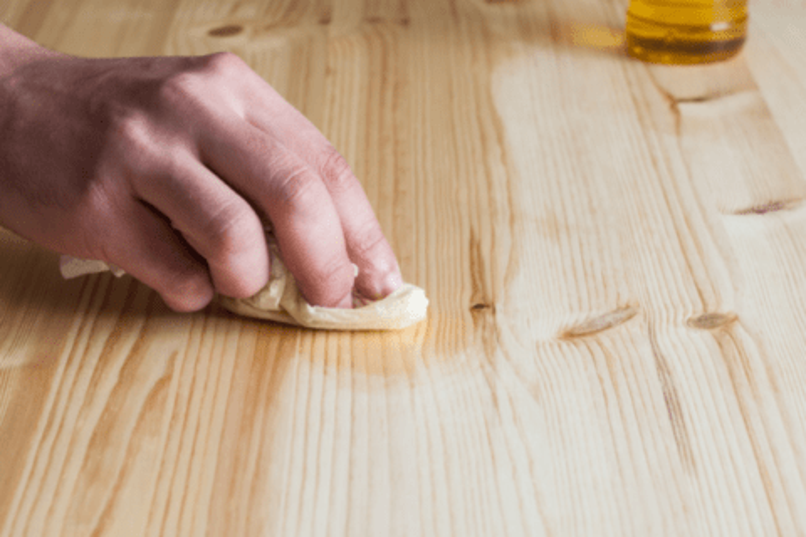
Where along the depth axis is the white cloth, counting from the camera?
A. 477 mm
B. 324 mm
A
